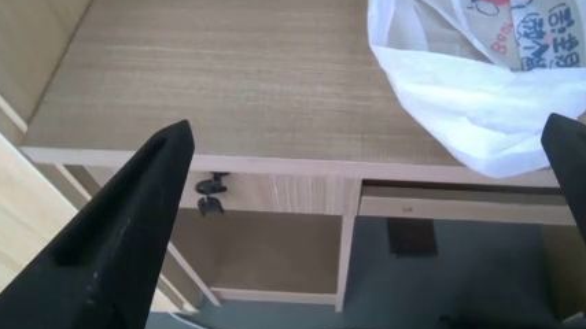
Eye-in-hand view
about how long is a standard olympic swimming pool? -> an olympic swimming pool is 50 meters long.
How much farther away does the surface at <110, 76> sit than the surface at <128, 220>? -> 35.5 centimetres
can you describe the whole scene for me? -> a light brown wood-grain desk fills the upper part of the view, with a white plastic bag and some printed packaging at the right. below the desktop there's an open shelf space on the left and a darker gap on the right. two black gripper fingers reach in from the sides.
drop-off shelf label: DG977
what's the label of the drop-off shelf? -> DG977
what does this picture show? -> it shows a wooden desk seen from above, with a white plastic bag on it and black gripper fingers at the sides.
